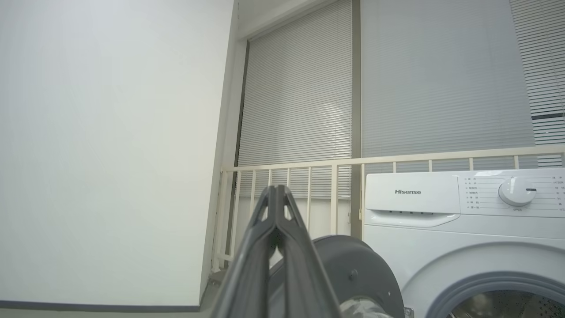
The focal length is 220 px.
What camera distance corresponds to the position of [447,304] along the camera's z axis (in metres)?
0.42

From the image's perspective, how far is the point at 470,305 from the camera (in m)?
0.40

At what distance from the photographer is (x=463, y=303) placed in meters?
0.41
